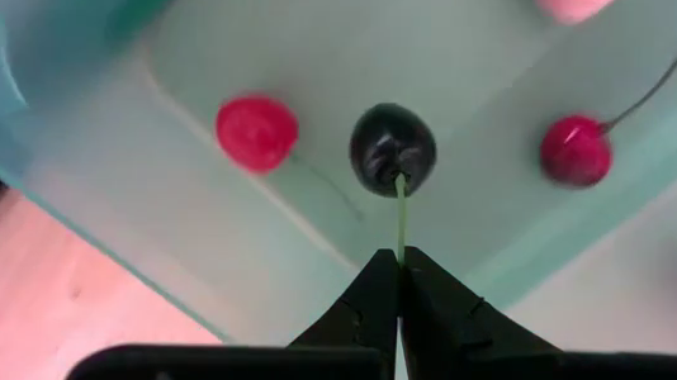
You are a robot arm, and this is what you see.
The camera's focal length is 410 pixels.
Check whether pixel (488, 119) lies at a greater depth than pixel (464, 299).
Yes.
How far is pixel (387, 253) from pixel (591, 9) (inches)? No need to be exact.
4 inches.
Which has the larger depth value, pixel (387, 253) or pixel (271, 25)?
Pixel (271, 25).
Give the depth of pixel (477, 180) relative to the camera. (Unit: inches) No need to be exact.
6 inches.
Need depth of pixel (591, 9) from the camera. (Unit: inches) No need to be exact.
5 inches.
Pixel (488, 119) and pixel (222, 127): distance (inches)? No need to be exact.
3 inches.
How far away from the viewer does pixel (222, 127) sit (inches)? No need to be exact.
5 inches.
